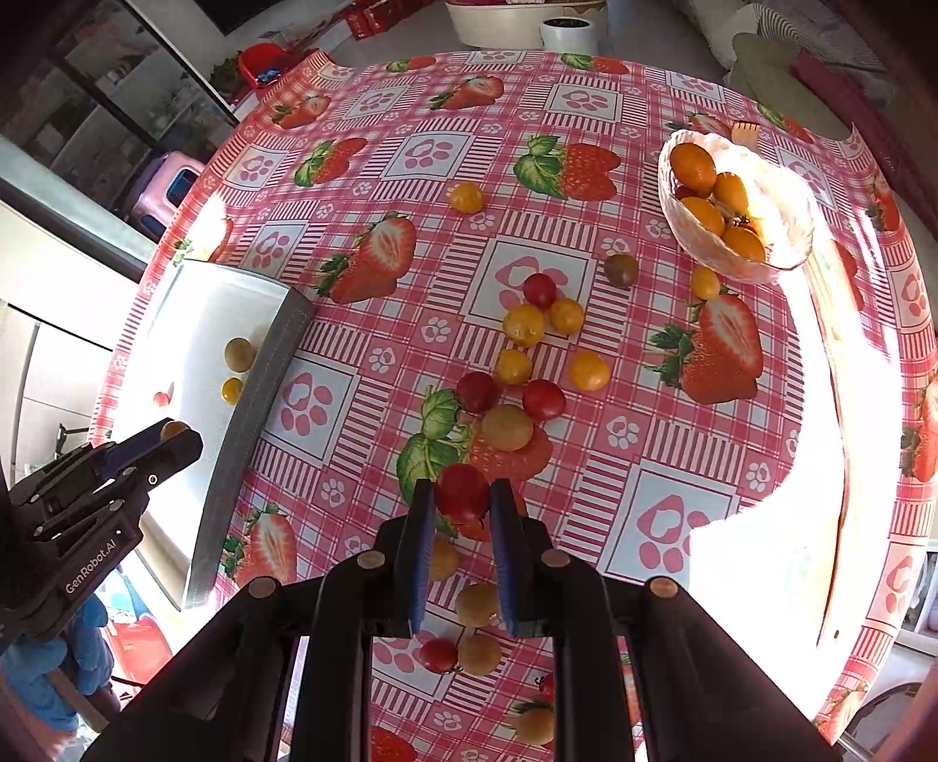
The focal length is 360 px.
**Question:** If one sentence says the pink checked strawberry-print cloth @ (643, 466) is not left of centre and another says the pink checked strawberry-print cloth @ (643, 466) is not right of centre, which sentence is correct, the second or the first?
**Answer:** the first

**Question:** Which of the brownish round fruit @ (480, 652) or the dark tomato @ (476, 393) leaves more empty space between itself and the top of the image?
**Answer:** the brownish round fruit

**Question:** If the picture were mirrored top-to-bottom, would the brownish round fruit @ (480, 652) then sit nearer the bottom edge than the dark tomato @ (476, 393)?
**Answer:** no

